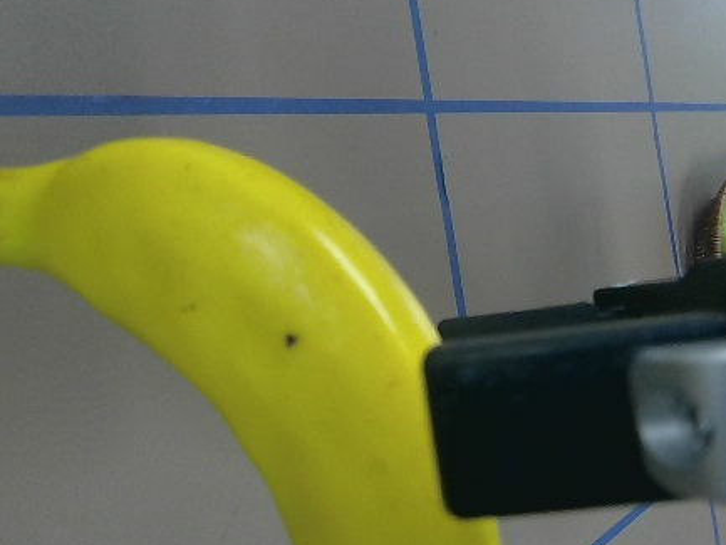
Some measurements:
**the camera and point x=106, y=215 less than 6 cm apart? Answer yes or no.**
no

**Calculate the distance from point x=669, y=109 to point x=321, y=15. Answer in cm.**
approximately 55.8 cm

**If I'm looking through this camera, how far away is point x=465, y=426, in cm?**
approximately 8.8 cm

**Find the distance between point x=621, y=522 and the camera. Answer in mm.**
approximately 744 mm

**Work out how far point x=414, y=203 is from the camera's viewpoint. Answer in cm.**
approximately 56.4 cm

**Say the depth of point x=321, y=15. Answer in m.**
approximately 0.510 m

